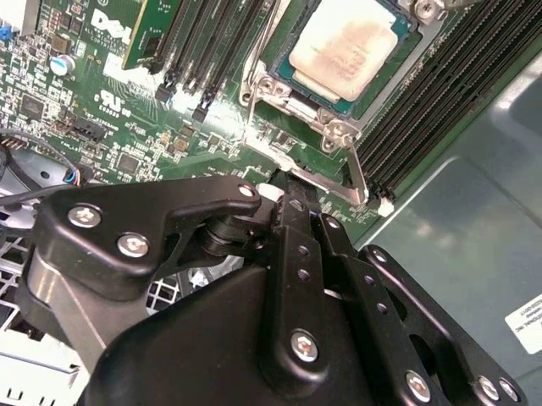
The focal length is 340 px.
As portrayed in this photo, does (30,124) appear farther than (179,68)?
Yes

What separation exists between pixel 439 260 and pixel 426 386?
0.408 feet

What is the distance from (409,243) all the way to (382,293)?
0.403 feet

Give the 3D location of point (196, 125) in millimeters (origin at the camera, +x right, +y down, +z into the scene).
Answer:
(-42, -44, 195)

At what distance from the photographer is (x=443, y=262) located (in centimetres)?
17.4

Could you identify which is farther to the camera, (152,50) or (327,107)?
(327,107)

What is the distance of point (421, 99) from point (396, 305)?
0.418 ft

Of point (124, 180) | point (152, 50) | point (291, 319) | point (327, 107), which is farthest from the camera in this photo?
point (124, 180)

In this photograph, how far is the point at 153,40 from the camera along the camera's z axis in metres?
0.15

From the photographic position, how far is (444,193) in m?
0.19

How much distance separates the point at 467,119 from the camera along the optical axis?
19.2cm

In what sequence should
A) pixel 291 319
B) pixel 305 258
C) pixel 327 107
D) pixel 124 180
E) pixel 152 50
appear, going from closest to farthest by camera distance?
pixel 291 319, pixel 305 258, pixel 152 50, pixel 327 107, pixel 124 180

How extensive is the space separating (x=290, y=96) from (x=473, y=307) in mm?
135

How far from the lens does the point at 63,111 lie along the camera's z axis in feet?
0.61

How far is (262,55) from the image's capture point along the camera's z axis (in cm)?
17.0

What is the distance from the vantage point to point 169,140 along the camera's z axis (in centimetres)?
20.0

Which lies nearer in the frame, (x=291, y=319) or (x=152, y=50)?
(x=291, y=319)

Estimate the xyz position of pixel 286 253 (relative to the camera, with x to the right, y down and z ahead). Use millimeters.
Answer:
(4, 13, 87)

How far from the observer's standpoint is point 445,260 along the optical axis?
17.3 cm

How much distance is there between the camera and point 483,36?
16.7cm

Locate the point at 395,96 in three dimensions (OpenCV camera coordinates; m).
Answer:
(0.070, -0.058, 0.185)

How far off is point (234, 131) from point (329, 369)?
15.6 cm

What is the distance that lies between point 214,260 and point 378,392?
61mm
